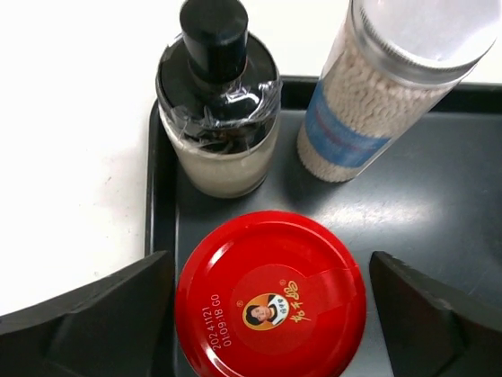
- Which side of the fingers is the silver lid near x=426, y=42 on, and how far over (cm)?
= 6 to the right
- How far do the arm's fingertips sit from the red lid near x=270, y=296 (cm)?
= 3
- What advance is still needed to bring the fingertips level with the silver lid near x=426, y=42 (cm)?
= 5
